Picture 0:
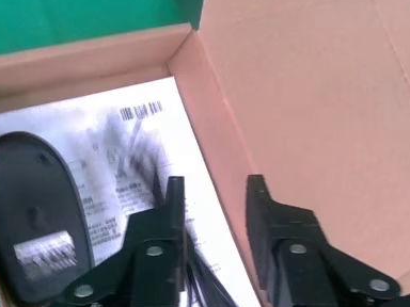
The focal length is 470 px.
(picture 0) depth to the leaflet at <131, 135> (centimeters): 35.5
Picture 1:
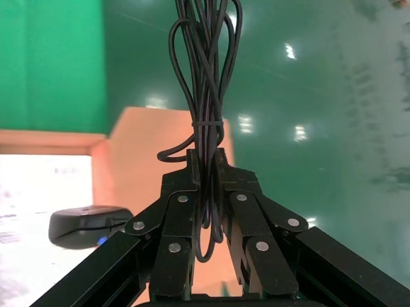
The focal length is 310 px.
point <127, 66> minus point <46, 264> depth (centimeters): 13.9
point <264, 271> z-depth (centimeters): 8.0
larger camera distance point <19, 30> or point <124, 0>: point <124, 0>
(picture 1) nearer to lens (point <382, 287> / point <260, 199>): point <382, 287>
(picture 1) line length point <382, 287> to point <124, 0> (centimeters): 57.7
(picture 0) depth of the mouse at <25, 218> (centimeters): 29.6
